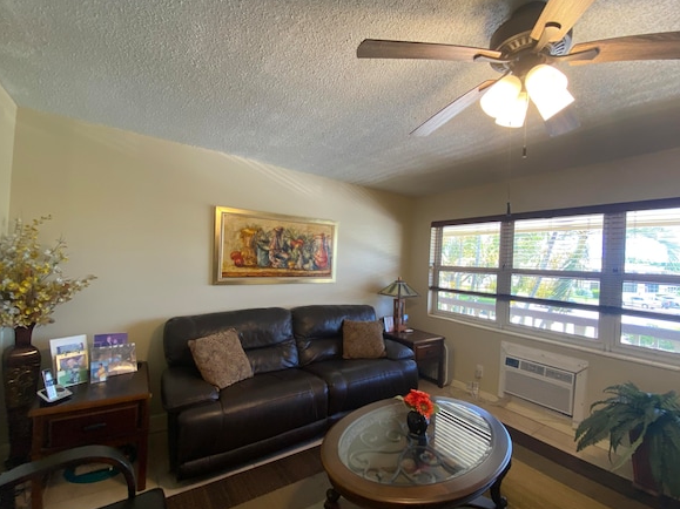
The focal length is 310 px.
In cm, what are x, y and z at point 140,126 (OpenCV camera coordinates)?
(-147, -95, 238)

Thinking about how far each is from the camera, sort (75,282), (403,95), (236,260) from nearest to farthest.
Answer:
(403,95)
(75,282)
(236,260)

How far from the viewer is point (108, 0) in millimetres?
1213

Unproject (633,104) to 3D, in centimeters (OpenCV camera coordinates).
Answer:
(168, -86, 173)

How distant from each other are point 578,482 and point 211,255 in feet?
10.8

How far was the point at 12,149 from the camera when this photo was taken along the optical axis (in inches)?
85.0

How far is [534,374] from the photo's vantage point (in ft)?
9.56

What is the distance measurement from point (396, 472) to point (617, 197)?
2775mm

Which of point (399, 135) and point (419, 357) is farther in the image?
point (419, 357)

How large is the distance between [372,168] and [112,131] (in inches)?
86.0

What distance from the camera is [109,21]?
132 cm

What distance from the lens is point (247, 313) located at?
9.56ft

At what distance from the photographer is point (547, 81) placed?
1.09 meters

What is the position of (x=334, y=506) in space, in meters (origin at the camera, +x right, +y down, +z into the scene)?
(-0.03, 1.39, 1.70)

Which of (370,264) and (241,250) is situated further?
(370,264)

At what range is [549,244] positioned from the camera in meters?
3.00

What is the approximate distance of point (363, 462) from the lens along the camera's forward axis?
1544mm

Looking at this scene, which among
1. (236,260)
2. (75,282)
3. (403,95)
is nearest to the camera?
(403,95)

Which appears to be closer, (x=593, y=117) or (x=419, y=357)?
(x=593, y=117)

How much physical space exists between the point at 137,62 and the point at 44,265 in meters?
1.40

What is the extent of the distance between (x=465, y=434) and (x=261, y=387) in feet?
4.67

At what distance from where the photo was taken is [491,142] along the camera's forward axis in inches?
93.3

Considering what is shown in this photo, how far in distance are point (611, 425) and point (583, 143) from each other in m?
1.99
